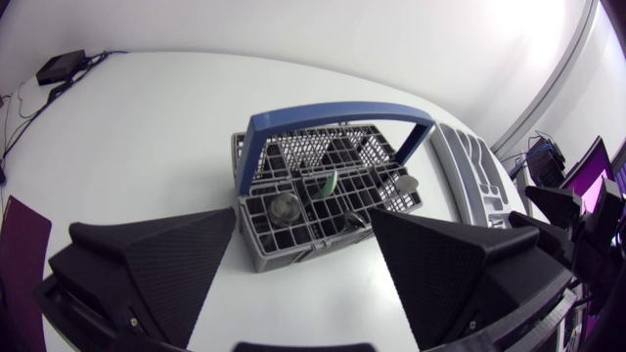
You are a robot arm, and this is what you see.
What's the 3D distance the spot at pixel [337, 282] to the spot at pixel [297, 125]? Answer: Roughly 25 centimetres.
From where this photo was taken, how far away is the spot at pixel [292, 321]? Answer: Roughly 24 centimetres.
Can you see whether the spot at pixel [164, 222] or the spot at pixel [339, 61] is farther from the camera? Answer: The spot at pixel [339, 61].
